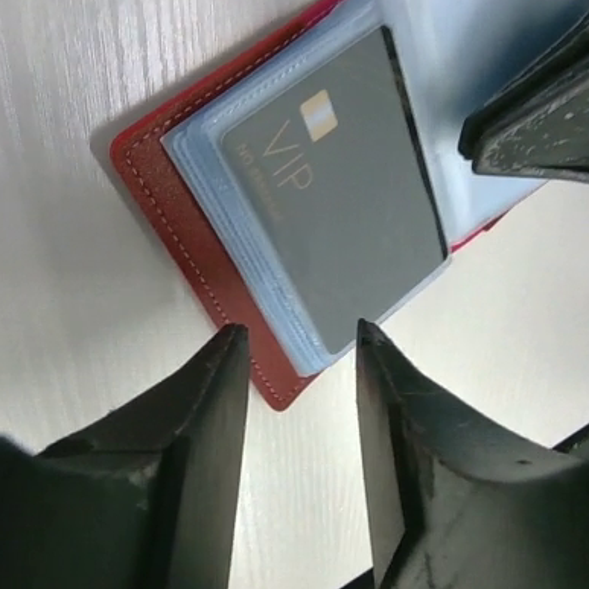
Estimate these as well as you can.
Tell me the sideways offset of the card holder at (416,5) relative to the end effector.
3.1cm right
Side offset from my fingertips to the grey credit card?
0.7cm right
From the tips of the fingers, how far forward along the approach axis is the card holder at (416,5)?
approximately 7.8cm
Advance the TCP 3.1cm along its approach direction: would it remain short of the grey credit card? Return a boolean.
true
